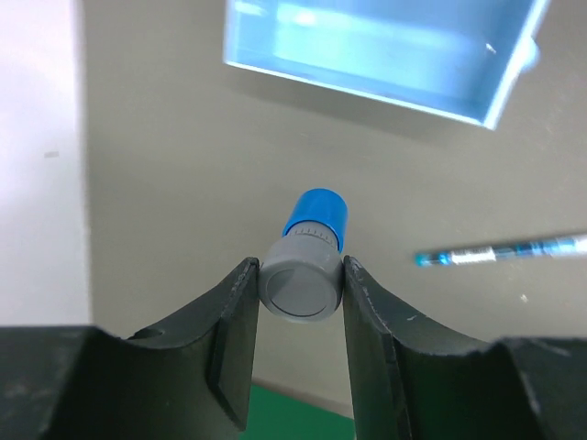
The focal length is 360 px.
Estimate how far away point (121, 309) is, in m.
0.49
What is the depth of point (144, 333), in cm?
7.4
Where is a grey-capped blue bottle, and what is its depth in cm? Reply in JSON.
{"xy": [303, 286], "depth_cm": 13.0}
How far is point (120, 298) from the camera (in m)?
0.48
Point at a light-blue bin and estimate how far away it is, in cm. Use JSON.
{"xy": [376, 55], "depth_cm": 26.2}
